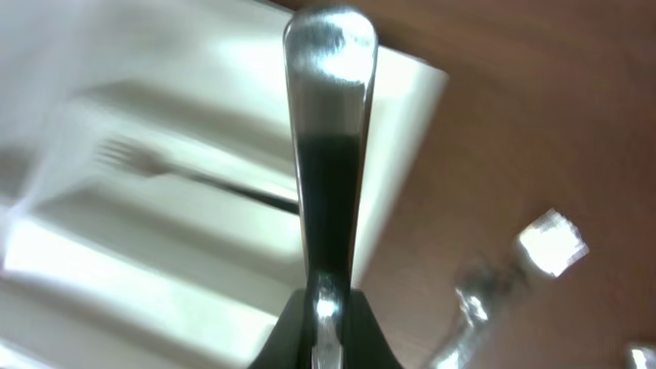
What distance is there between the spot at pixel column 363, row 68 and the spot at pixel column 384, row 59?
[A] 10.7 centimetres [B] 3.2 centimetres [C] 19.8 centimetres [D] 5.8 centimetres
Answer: [C]
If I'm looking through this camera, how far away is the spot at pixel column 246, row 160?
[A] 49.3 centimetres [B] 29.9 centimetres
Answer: [B]
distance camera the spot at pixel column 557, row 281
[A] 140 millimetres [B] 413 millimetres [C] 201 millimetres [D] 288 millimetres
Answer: [D]
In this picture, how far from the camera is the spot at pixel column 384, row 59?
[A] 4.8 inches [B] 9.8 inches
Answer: [B]
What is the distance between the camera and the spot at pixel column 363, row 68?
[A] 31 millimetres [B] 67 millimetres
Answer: [B]
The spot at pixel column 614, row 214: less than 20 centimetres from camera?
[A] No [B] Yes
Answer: [A]
